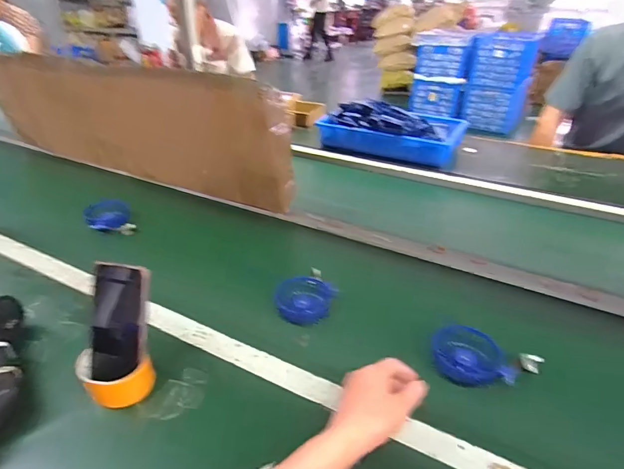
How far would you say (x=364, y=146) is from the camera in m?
1.196

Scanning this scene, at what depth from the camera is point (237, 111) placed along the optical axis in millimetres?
768

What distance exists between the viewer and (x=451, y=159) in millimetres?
1245

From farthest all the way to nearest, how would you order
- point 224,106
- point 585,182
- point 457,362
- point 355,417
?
point 585,182 → point 224,106 → point 457,362 → point 355,417

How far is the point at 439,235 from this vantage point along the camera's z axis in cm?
139.4

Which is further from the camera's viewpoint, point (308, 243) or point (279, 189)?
point (308, 243)

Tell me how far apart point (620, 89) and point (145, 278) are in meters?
1.359

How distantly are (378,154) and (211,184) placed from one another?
1.705ft

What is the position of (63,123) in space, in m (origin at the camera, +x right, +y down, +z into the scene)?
(-0.663, -0.296, 1.052)

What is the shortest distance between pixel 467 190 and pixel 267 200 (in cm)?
72.0

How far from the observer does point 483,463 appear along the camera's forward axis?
0.436 meters

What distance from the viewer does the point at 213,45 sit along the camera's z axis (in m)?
1.711

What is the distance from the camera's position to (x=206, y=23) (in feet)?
5.465

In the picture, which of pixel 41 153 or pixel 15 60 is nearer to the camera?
pixel 15 60

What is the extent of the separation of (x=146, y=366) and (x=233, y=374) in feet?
0.458

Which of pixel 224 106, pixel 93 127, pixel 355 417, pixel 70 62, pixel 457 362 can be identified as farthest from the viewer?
pixel 93 127

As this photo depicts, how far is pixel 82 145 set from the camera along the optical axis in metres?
1.079

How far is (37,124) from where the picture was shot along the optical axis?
1.068 metres

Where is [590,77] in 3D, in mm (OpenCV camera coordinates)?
(870, -492, 1233)

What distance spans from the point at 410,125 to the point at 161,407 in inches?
39.99

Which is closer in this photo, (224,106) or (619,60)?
(224,106)

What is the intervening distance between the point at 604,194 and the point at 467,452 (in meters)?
1.032

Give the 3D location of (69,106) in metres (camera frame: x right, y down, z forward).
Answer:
(-0.617, -0.325, 1.001)
